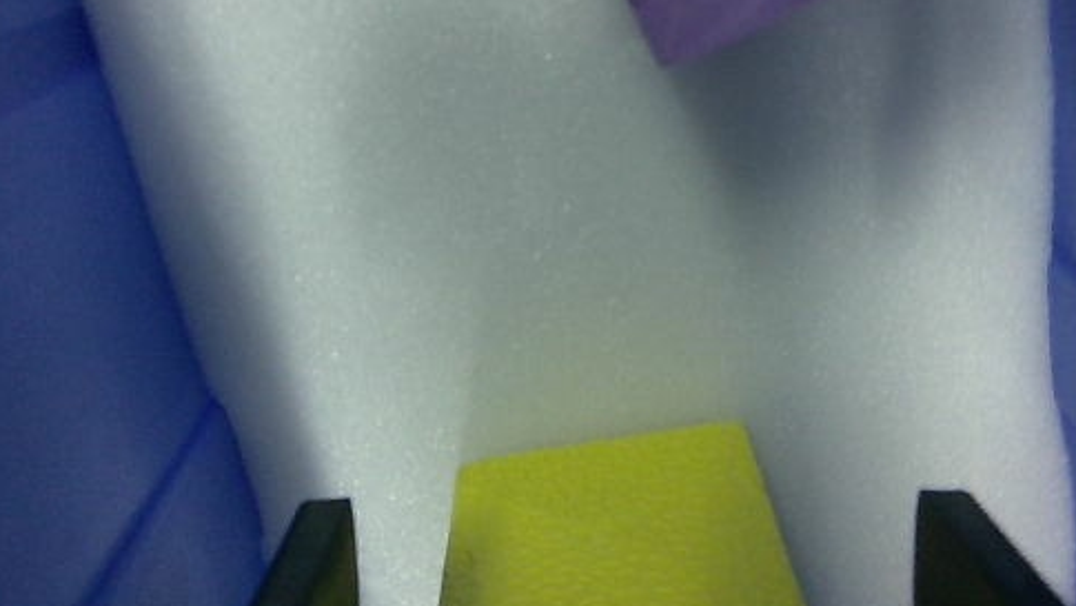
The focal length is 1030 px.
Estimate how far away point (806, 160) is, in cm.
19.7
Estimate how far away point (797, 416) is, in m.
0.21
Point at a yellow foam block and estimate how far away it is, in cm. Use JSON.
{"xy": [611, 564], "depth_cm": 17.9}
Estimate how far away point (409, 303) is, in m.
0.20
